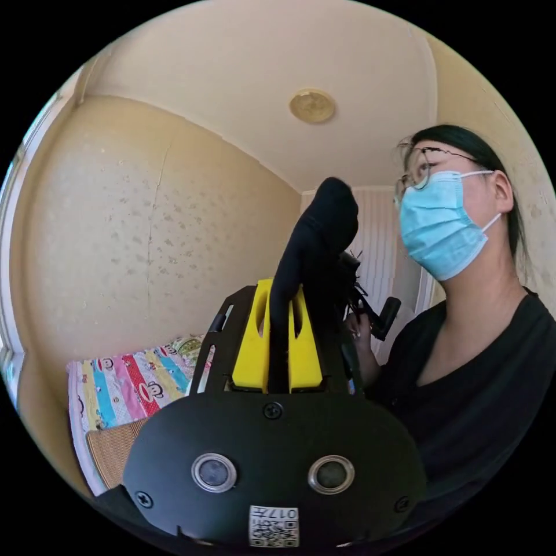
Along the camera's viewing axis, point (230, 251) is 86.8 in out.
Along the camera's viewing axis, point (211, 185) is 69.9 in out.
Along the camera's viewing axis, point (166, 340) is 62.6 in out.
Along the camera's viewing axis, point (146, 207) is 48.8 in out.
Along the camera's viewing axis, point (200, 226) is 70.6 in out.
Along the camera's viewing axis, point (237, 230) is 87.4 in out.
